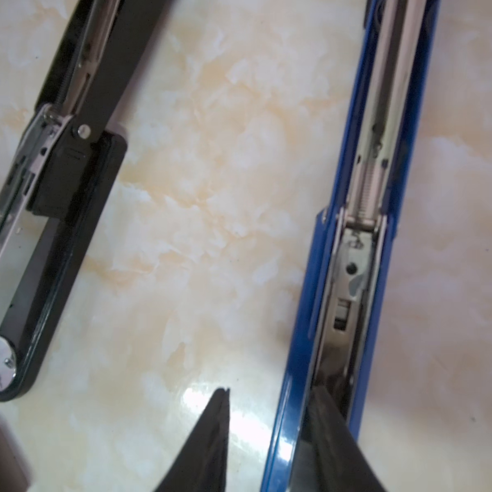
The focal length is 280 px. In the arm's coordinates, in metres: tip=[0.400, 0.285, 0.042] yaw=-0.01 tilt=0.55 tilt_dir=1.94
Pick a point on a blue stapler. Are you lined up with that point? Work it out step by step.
Blue stapler: at (371, 238)
Where the gripper would land: (280, 367)
Error right in the picture ≈ 0.036 m
Error up in the picture ≈ 0.053 m
Picture right, in the arm's axes = (cos(yaw), sin(yaw)) = (cos(-0.01), sin(-0.01)) = (1.000, -0.010)
Picture up, in the arm's axes = (-sin(yaw), cos(yaw)) = (0.010, 1.000)
Move = error right × picture right + error up × picture up = 0.036 × (1.000, -0.010) + 0.053 × (0.010, 1.000) = (0.037, 0.053) m
Target = tip + move = (0.400, 0.285) + (0.037, 0.053) = (0.437, 0.338) m
Distance to move = √(0.037² + 0.053²) = 0.065 m
Lined up (within 0.02 m)? 0.065 ≥ 0.02, so no
